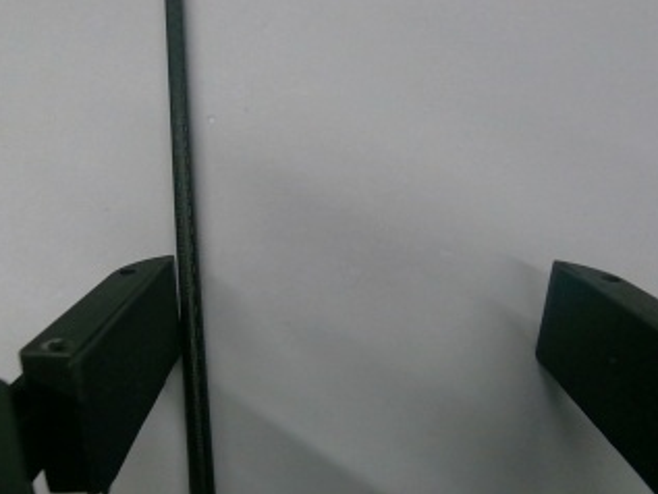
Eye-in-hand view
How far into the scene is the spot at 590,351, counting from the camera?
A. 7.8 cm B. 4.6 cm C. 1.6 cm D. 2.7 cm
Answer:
A
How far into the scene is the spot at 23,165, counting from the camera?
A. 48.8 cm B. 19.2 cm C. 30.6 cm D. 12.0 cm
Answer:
D
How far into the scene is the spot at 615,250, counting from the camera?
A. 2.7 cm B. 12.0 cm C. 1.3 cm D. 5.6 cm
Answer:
B
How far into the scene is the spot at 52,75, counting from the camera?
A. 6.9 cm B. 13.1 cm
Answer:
B
